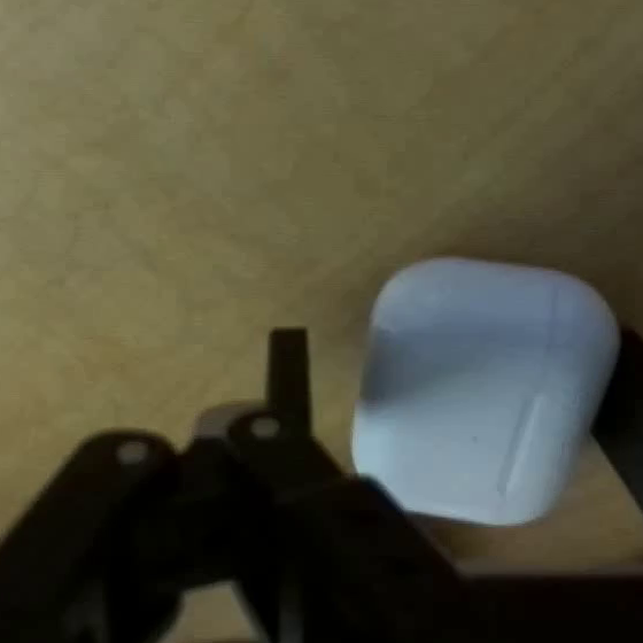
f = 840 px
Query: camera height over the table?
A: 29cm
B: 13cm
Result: B
